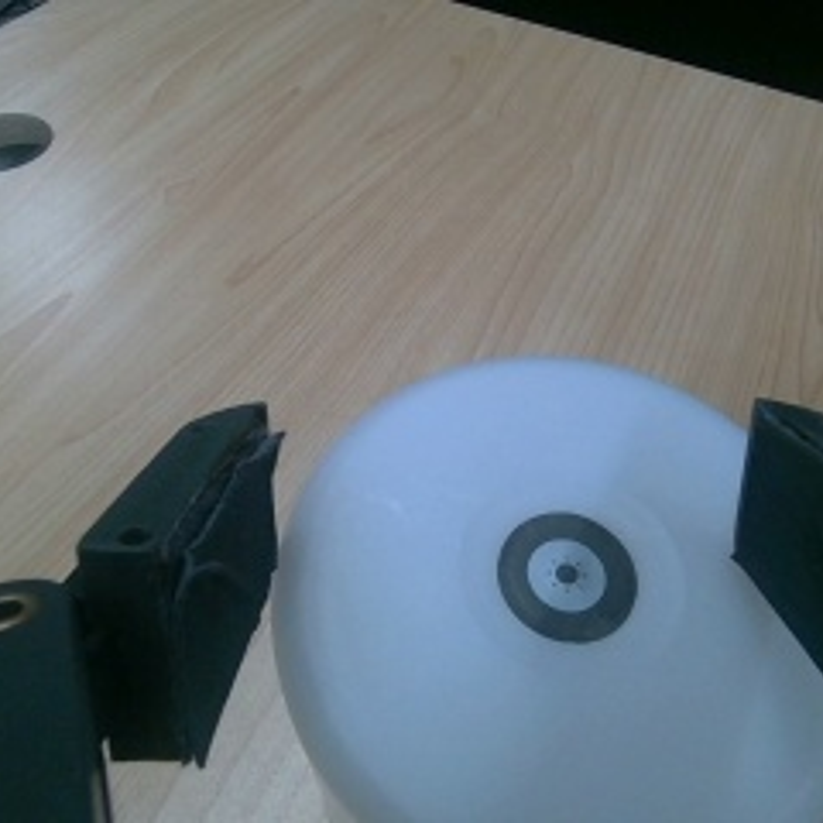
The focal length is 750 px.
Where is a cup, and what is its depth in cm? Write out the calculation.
Pixel: (577, 632)
Opposite edges: (276, 589), (756, 589)
Size in pixels = 756 − 276 = 480 px
Real size ≈ 6.1 cm
Depth = focal length × real size / size in pixels = 750 × 6.1 / 480 = 9.5 cm
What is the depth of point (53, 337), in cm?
28.0
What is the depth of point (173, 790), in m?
0.189
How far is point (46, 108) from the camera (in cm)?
37.2
